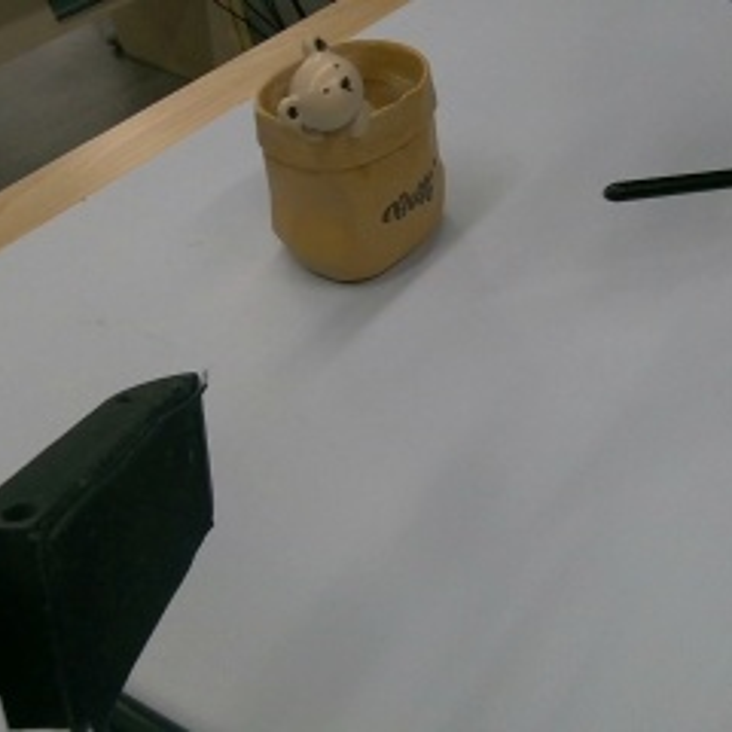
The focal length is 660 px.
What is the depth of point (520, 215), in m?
0.330
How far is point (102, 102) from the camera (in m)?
1.749
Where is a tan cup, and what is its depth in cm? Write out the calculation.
Position in the image: (349, 160)
Opposite edges: (266, 166), (439, 147)
Span in pixels = √((439 - 266)² + (166 - 147)²) = 174 px
Real span ≈ 7.5 cm
Distance from the camera = focal length · real span / span in pixels = 660 · 7.5 / 174 = 28.4 cm
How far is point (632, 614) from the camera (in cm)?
20.3
